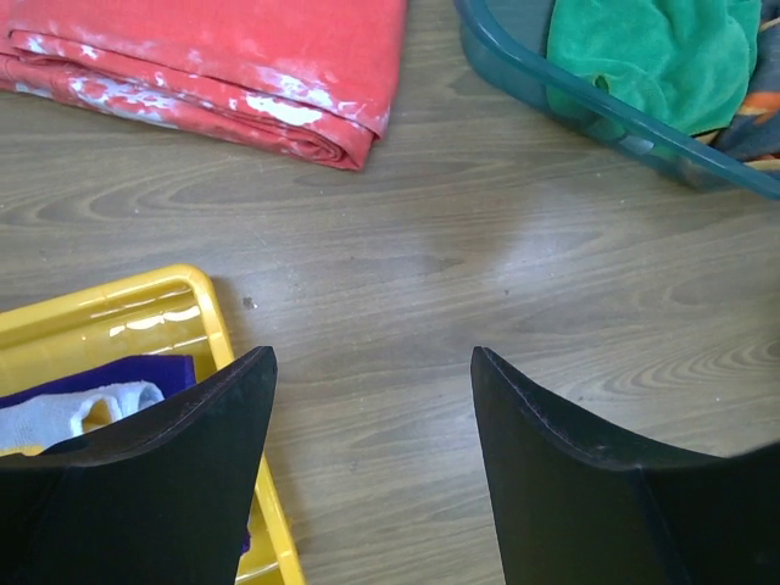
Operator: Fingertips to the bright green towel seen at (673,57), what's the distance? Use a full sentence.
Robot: The bright green towel seen at (673,57) is located 42.3cm from the end effector's fingertips.
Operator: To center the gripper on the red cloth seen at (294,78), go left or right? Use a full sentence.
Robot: Measured against the claw, the red cloth seen at (294,78) lies left.
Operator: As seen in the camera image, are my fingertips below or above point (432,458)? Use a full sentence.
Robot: In the camera image, the fingertips are above point (432,458).
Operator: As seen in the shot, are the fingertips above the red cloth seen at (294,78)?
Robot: No.
